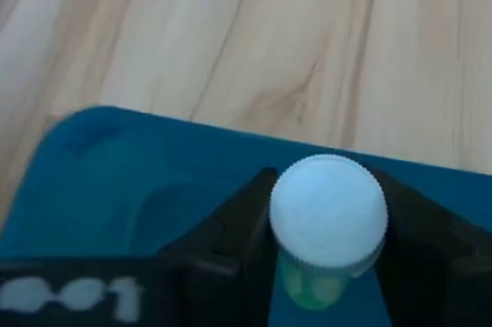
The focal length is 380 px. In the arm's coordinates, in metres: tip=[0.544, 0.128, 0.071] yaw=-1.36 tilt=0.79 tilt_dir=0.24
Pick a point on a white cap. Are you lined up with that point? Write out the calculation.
White cap: pixel (327, 204)
Going straight down, the gripper lands at: (325, 185)
Gap right in the image ≈ -0.001 m
Gap up in the image ≈ -0.011 m
Image right, in the arm's axes = (cos(yaw), sin(yaw)) = (cos(-1.36), sin(-1.36)) = (0.209, -0.978)
Image up, in the arm's axes = (-sin(yaw), cos(yaw)) = (0.978, 0.209)
Move = gap right × image right + gap up × image up = -0.001 × (0.209, -0.978) + (-0.011) × (0.978, 0.209) = (-0.011, -0.001) m
New position = tip + move = (0.544, 0.128) + (-0.011, -0.001) = (0.533, 0.127) m
Length of the move = √((-0.011)² + (-0.001)²) = 0.011 m
Lined up (within 0.02 m)? 0.011 < 0.02, so yes
